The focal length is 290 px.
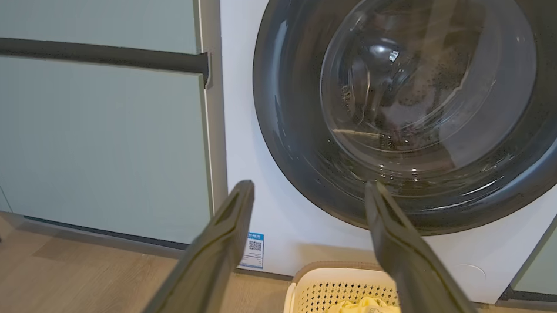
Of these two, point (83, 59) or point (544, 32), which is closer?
point (544, 32)

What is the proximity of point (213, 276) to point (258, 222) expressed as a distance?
52.7 cm

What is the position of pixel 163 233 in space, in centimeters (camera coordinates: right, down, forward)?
(-25.2, 17.1, 66.8)

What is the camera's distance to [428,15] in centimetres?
35.9

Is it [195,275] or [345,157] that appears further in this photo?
[345,157]

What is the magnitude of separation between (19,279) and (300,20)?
33.66 inches

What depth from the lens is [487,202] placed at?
42.2 cm

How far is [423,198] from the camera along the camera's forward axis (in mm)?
457

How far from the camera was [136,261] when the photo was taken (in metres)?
0.75

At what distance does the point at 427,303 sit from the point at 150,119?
53.4 centimetres

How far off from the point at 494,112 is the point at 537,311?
550 mm

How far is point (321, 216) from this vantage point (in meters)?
0.55

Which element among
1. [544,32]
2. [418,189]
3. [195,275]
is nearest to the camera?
[195,275]

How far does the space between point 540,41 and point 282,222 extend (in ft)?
1.64

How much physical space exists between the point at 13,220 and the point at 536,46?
1.21 m

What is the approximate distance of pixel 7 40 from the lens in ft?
1.67

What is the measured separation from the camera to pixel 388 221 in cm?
8.1

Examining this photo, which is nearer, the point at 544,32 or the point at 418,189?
the point at 544,32

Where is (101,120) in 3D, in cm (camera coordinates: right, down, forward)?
(-31.7, -6.5, 54.4)

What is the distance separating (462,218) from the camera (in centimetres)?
44.3

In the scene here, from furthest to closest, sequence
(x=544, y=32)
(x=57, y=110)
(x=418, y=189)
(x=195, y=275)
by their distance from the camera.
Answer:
(x=57, y=110), (x=418, y=189), (x=544, y=32), (x=195, y=275)

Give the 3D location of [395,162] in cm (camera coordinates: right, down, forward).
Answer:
(20.0, 1.3, 47.8)

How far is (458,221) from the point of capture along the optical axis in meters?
0.45
